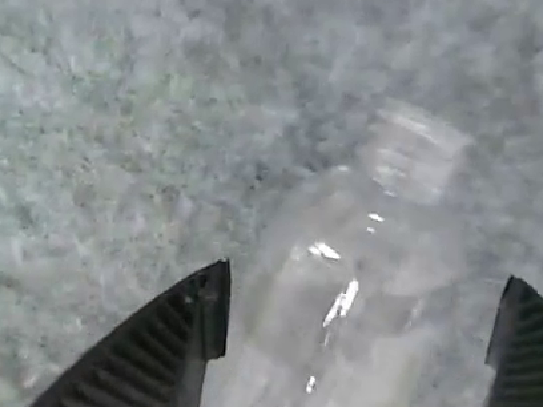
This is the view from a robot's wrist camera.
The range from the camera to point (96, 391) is 9.3 cm.
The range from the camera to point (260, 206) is 14.3 cm.
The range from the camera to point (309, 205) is 14.4 cm.
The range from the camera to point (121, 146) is 13.8 cm.
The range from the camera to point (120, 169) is 13.9 cm.
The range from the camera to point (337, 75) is 13.4 cm.
